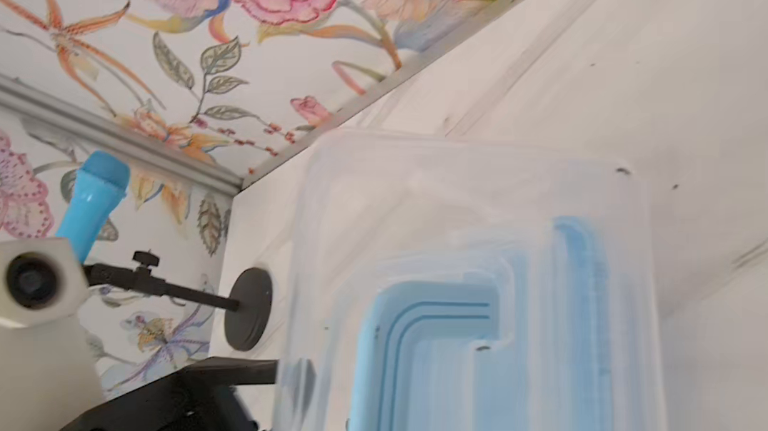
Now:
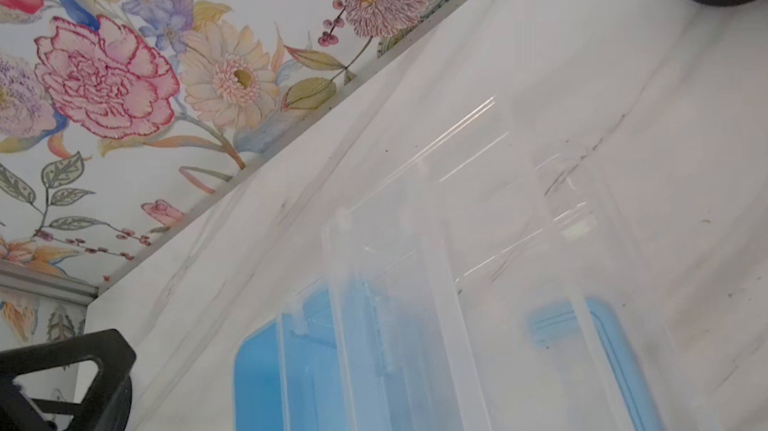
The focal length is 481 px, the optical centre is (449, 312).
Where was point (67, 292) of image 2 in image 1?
[216, 181]
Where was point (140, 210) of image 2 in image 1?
[289, 105]
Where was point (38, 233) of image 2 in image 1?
[194, 120]
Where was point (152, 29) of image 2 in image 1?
out of view
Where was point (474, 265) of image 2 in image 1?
[707, 238]
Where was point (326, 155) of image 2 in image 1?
[507, 62]
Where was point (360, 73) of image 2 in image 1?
out of view
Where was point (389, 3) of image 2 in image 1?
out of view
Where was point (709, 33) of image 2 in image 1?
out of view
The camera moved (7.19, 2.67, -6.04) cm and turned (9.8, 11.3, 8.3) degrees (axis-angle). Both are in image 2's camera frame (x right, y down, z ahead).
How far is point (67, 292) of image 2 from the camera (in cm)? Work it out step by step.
Same point in image 1: (216, 181)
Lens distortion: small, but non-square pixels can throw off triangulation
Depth by eye ≈ 82.3 cm
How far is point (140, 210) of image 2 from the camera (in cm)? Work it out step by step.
Same point in image 1: (289, 105)
Lens distortion: small, but non-square pixels can throw off triangulation
Depth by eye ≈ 70.2 cm
